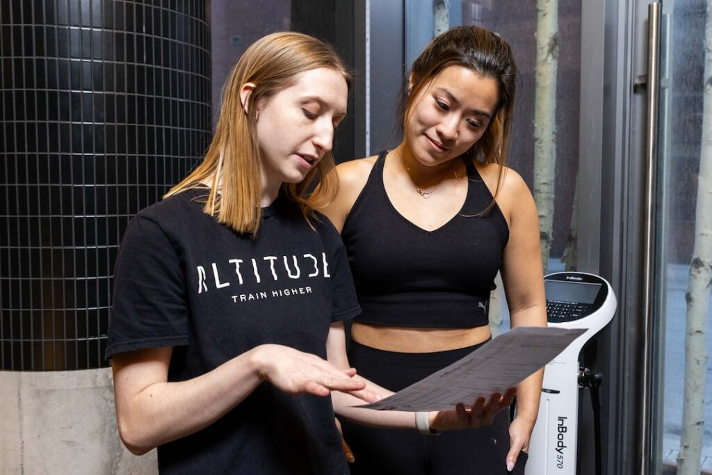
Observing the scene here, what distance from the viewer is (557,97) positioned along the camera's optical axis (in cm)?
245

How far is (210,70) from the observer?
9.00 feet

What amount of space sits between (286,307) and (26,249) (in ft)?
5.48

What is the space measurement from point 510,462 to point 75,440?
1.63 meters

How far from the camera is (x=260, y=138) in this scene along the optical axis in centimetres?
108

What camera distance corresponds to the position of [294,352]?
90 cm

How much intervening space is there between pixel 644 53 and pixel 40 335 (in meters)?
2.12

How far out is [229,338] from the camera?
3.30ft

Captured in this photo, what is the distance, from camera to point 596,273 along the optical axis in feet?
7.57

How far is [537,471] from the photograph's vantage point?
198cm

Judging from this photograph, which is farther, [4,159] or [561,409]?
[4,159]

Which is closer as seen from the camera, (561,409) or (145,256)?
(145,256)

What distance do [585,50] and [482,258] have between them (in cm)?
114

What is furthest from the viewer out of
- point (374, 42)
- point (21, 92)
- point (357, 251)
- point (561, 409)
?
point (374, 42)

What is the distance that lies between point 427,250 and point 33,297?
155cm

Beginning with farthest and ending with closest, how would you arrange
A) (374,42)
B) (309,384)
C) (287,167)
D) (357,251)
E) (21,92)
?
(374,42), (21,92), (357,251), (287,167), (309,384)

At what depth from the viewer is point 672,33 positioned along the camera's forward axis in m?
2.20

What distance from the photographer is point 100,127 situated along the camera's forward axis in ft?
7.86

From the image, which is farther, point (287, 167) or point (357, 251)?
point (357, 251)

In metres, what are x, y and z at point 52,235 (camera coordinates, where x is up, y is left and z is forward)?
(0.01, 0.99, 2.39)

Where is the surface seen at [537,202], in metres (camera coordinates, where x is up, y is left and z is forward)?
(0.12, -0.62, 2.50)

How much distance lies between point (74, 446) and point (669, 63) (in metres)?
2.27

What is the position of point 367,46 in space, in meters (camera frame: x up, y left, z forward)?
(0.75, -0.05, 2.88)
